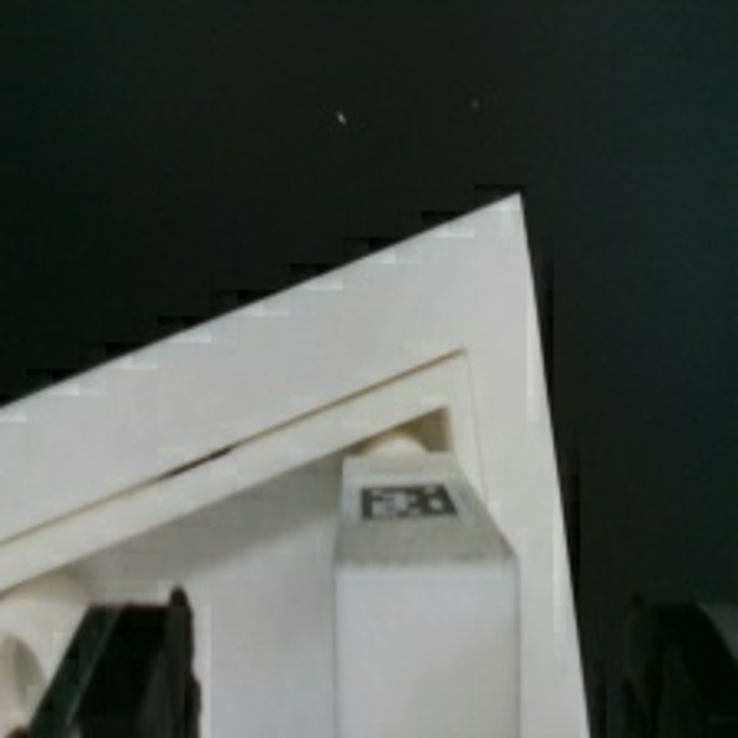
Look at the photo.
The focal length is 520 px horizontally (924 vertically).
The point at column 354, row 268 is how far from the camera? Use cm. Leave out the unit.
14

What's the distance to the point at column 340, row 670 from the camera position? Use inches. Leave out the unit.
3

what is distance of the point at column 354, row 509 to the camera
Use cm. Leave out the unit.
11

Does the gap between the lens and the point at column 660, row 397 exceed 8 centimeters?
Yes

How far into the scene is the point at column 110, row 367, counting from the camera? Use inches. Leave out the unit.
6

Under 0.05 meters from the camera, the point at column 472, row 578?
No

